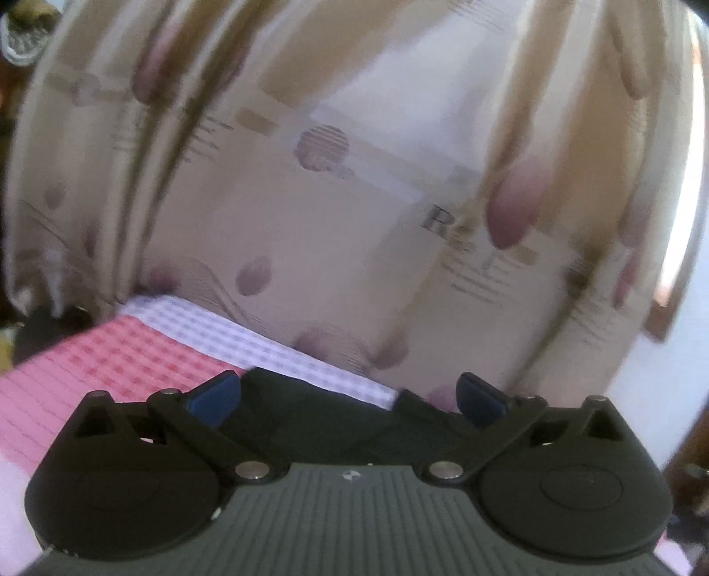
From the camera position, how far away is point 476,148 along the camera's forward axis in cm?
42.3

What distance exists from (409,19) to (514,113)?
0.703ft

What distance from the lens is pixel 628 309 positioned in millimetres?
423

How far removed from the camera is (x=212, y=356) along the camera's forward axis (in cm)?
43.2

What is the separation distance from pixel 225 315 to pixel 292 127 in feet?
1.03

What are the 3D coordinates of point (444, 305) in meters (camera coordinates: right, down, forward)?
(0.126, 0.012, 0.457)

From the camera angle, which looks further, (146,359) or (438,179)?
(438,179)

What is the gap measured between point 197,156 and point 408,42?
0.34 m

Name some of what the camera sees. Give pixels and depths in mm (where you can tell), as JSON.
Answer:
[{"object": "white wall", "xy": [665, 355]}, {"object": "cream curtain", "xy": [310, 200], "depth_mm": 460}]

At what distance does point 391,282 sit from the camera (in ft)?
1.59

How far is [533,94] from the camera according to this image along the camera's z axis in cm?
34.3

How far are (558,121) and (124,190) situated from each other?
0.62 metres

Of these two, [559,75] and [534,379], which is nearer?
[559,75]

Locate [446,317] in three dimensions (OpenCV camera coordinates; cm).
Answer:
(13.2, 2.9, 46.5)

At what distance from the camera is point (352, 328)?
0.51 metres

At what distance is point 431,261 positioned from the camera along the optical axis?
471 mm

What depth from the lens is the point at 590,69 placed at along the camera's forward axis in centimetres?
32.0
